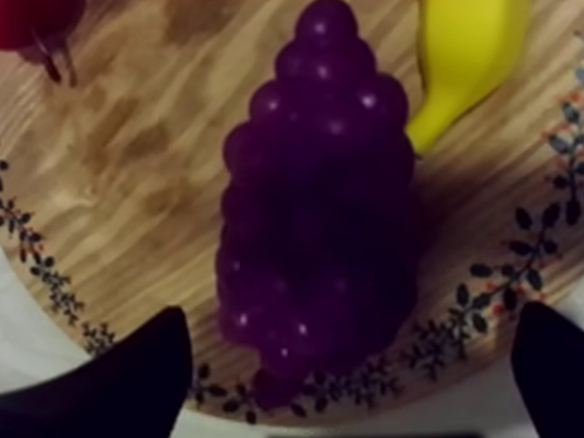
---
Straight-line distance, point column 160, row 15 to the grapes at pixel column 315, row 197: 11.6 cm.
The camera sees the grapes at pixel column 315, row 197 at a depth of 13.6 cm.
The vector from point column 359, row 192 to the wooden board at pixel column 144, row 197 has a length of 11.3 cm.
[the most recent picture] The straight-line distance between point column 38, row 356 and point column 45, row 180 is 11.3 cm.
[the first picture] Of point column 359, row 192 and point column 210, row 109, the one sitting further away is point column 210, row 109.
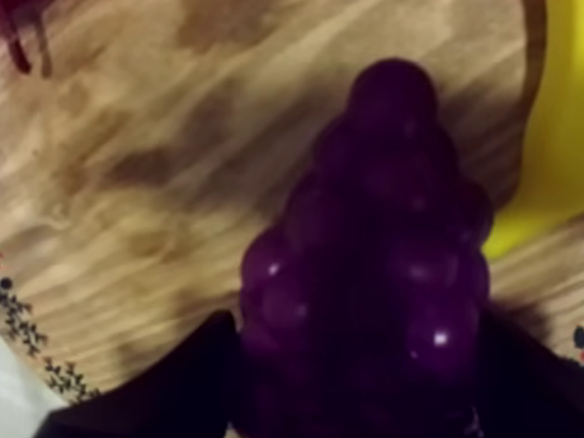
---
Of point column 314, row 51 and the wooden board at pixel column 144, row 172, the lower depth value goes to point column 314, row 51.
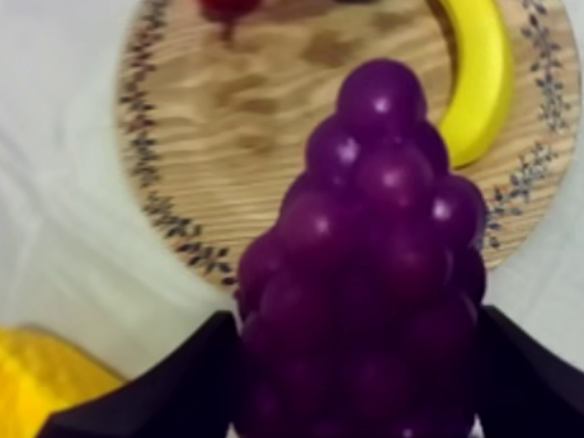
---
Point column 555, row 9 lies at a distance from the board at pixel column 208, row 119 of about 25.2 cm.
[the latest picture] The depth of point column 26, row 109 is 39.2 cm.
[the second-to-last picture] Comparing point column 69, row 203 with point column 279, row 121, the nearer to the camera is point column 279, row 121.
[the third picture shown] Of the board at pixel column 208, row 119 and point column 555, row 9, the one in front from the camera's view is point column 555, row 9.
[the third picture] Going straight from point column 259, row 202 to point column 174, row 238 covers 6.5 cm.
